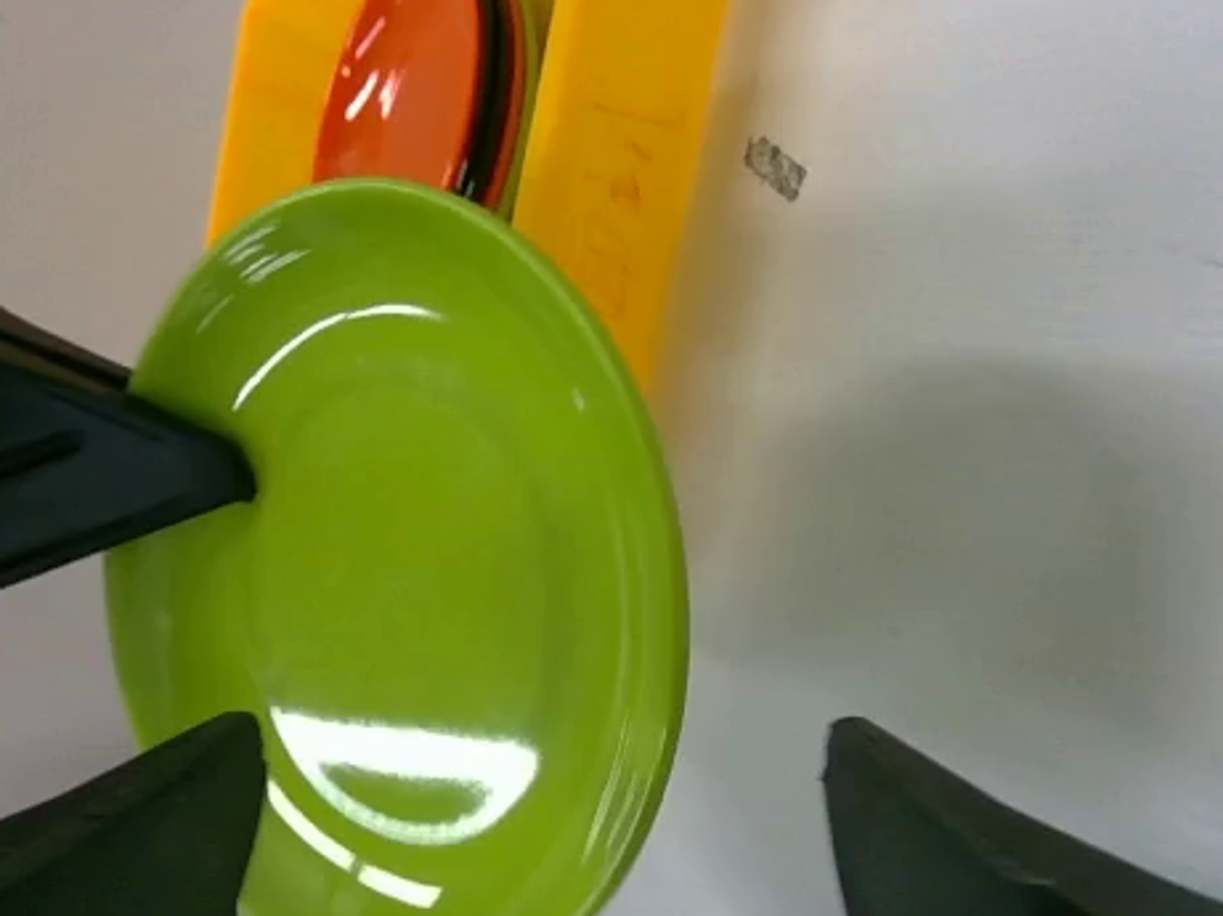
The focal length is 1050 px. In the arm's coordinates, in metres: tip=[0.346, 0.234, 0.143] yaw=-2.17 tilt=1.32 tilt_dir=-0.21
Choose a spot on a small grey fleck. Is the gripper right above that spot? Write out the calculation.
Small grey fleck: at (773, 165)
Spot straight below the gripper: (650, 746)
Gap right in the image: about -0.060 m (as if seen from straight overhead; perspective puts the point's pixel right of the landing spot)
Gap up in the image: about 0.178 m
Image right, in the arm's axes = (cos(yaw), sin(yaw)) = (cos(-2.17), sin(-2.17)) = (-0.564, -0.826)
Image up, in the arm's axes = (-sin(yaw), cos(yaw)) = (0.826, -0.564)
Move = gap right * image right + gap up * image up = -0.060 * (-0.564, -0.826) + 0.178 * (0.826, -0.564) = (0.181, -0.051) m
Target = tip + move = (0.346, 0.234) + (0.181, -0.051) = (0.527, 0.183) m
Length of the move = sqrt(0.181^2 + (-0.051)^2) = 0.188 m
Lined up (within 0.02 m)? 0.188 >= 0.02, so no
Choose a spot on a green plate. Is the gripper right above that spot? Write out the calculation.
Green plate: at (441, 609)
Spot straight below the gripper: (650, 746)
Gap right in the image: about -0.051 m
Gap up in the image: about 0.030 m
Image right, in the arm's axes = (cos(yaw), sin(yaw)) = (cos(-2.17), sin(-2.17)) = (-0.564, -0.826)
Image up, in the arm's axes = (-sin(yaw), cos(yaw)) = (0.826, -0.564)
Move = gap right * image right + gap up * image up = -0.051 * (-0.564, -0.826) + 0.030 * (0.826, -0.564) = (0.054, 0.025) m
Target = tip + move = (0.346, 0.234) + (0.054, 0.025) = (0.400, 0.259) m
Length of the move = sqrt(0.054^2 + 0.025^2) = 0.060 m
Lined up (within 0.02 m)? 0.060 >= 0.02, so no
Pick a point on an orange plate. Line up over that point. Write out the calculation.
Orange plate: at (407, 80)
Spot straight below the gripper: (650, 746)
Gap right in the image: about -0.207 m
Gap up in the image: about 0.287 m
Image right, in the arm's axes = (cos(yaw), sin(yaw)) = (cos(-2.17), sin(-2.17)) = (-0.564, -0.826)
Image up, in the arm's axes = (-sin(yaw), cos(yaw)) = (0.826, -0.564)
Move = gap right * image right + gap up * image up = -0.207 * (-0.564, -0.826) + 0.287 * (0.826, -0.564) = (0.354, 0.009) m
Target = tip + move = (0.346, 0.234) + (0.354, 0.009) = (0.700, 0.243) m
Length of the move = sqrt(0.354^2 + 0.009^2) = 0.354 m
Lined up to begin with (within 0.02 m)? 0.354 >= 0.02, so no
